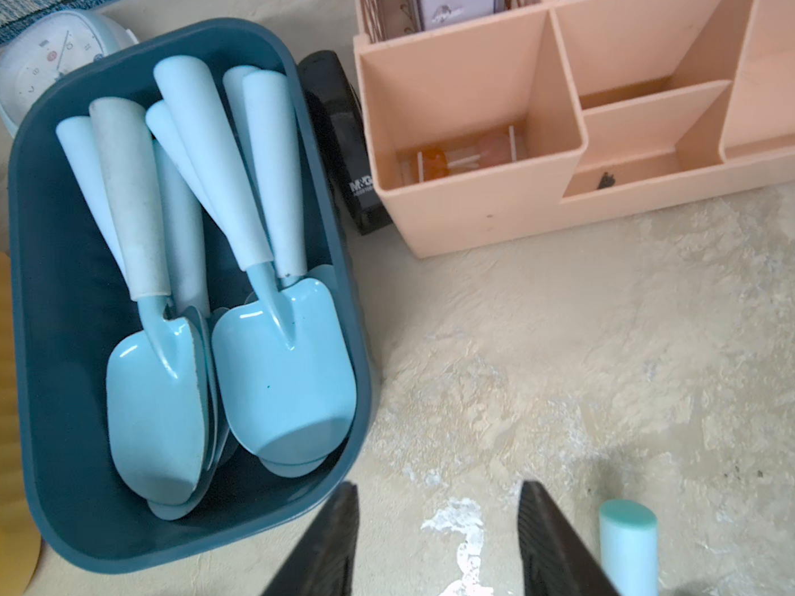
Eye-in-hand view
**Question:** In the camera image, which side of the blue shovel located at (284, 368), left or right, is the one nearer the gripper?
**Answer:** right

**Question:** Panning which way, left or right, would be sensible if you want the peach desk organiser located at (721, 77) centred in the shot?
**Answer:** right

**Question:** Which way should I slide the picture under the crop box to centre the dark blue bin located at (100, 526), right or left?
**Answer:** right

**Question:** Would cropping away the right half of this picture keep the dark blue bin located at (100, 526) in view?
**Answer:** yes

